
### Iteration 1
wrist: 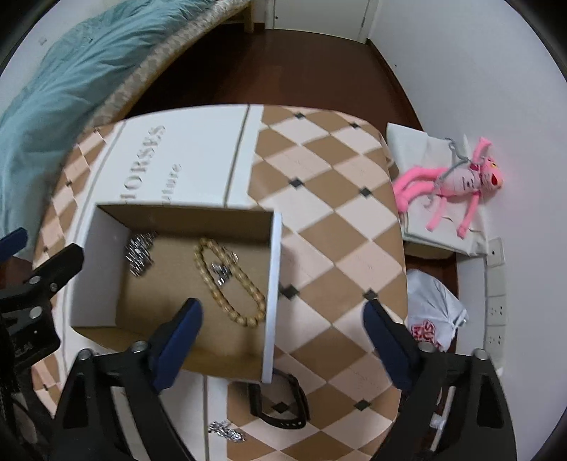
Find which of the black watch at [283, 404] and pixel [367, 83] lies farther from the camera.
pixel [367, 83]
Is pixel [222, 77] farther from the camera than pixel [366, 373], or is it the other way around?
pixel [222, 77]
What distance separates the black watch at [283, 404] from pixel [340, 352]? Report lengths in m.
0.077 m

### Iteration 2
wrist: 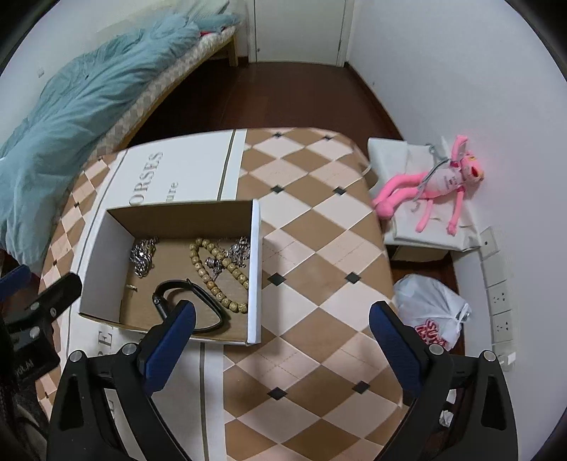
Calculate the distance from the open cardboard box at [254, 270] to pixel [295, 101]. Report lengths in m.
1.371 m
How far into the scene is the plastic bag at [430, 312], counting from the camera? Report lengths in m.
0.483 m

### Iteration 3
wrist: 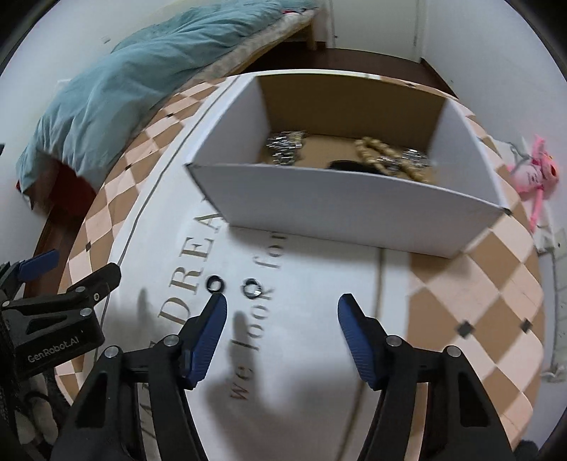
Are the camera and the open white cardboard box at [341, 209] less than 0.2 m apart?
yes
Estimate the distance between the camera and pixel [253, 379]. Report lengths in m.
0.118 m
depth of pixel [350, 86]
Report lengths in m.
0.142 m
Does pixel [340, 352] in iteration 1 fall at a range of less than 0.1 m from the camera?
no

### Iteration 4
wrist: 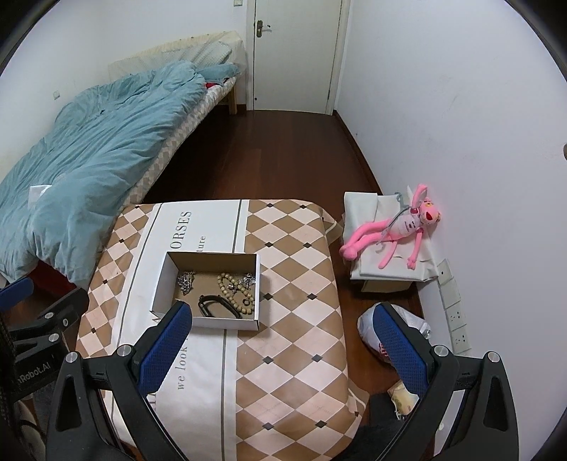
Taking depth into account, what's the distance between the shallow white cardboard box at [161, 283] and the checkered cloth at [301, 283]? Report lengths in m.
0.265 m
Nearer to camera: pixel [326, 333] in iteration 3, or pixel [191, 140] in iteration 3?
pixel [326, 333] in iteration 3
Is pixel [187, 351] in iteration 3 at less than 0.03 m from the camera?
no
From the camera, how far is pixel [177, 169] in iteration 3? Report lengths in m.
0.211 m
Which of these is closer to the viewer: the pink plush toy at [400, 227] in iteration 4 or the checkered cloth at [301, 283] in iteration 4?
the checkered cloth
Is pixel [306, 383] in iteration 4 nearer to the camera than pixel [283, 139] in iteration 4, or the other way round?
pixel [306, 383] in iteration 4
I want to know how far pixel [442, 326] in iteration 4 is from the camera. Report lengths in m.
0.610 m
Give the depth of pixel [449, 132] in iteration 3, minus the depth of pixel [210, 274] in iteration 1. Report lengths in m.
-0.081 m
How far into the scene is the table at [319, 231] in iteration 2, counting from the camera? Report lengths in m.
0.256 m
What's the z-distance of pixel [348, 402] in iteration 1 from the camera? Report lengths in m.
0.172 m
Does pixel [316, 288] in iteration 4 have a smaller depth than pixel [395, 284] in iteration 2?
yes
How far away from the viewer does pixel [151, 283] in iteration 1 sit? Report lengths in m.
0.198 m
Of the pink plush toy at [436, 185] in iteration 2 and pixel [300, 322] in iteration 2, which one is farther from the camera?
the pink plush toy at [436, 185] in iteration 2
